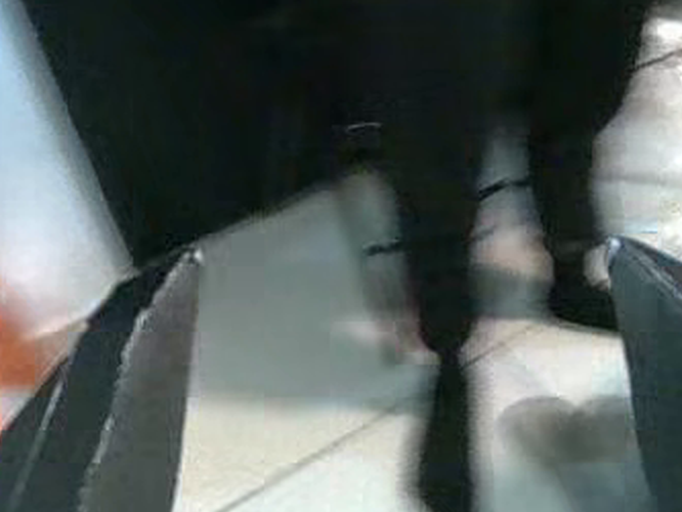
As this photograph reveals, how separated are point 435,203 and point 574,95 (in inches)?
8.21

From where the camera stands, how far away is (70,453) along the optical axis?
76 millimetres

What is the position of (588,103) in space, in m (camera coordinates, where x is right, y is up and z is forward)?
(0.272, 0.169, 0.904)

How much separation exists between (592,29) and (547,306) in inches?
19.76

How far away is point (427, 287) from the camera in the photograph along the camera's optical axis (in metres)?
0.922

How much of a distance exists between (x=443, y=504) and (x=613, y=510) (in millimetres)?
187

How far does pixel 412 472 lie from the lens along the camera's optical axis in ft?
3.430

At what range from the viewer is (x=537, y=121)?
0.946m

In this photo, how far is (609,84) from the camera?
34.74 inches

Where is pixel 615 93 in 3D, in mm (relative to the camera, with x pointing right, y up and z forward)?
(299, 179, 896)

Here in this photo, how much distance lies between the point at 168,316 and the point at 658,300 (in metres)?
0.057

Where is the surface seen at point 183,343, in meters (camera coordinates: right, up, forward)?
(-0.020, -0.010, 0.105)

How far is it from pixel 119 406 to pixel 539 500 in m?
0.990

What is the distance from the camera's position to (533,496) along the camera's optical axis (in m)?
1.007

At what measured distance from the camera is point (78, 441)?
0.077 metres

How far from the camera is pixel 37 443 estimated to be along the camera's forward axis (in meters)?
0.077

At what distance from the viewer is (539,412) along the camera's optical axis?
3.546ft
